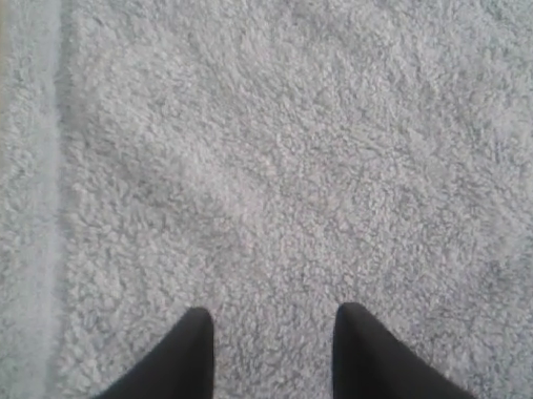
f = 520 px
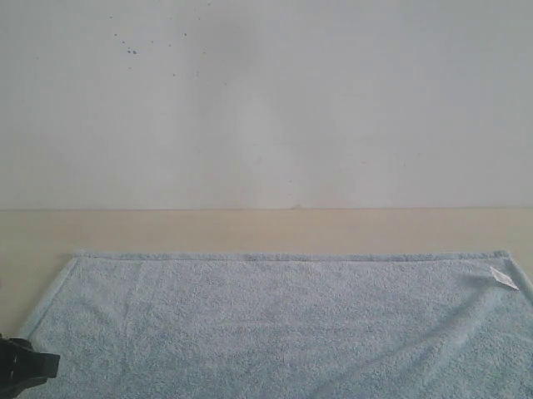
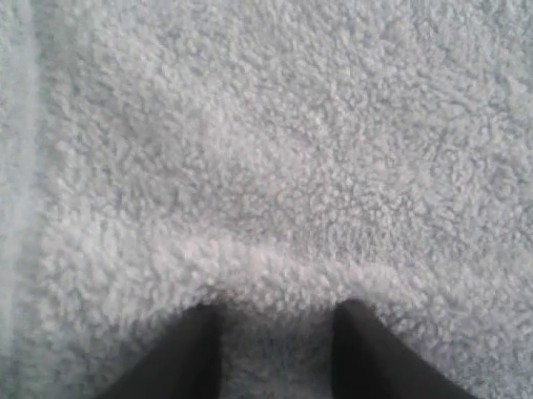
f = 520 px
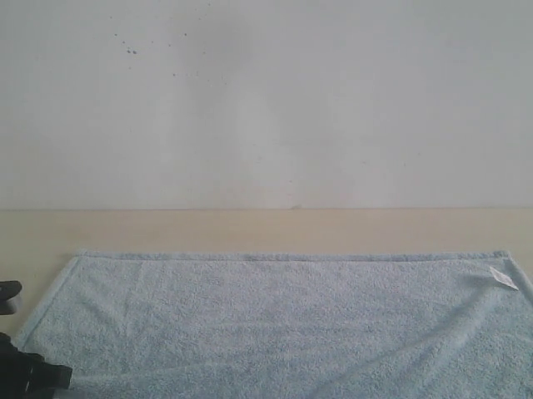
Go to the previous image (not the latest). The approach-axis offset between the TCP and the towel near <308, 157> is 2.6 cm.
